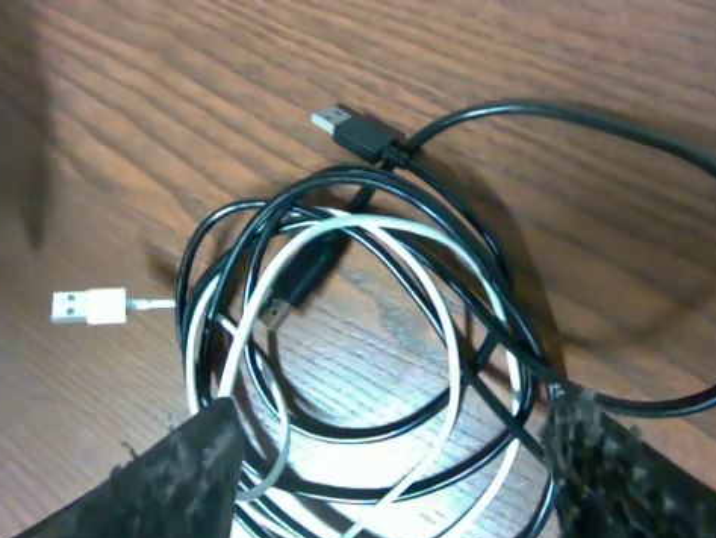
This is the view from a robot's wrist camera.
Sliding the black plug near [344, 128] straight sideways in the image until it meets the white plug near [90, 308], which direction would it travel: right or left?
left
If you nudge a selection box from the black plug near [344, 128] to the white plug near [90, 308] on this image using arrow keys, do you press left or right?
left
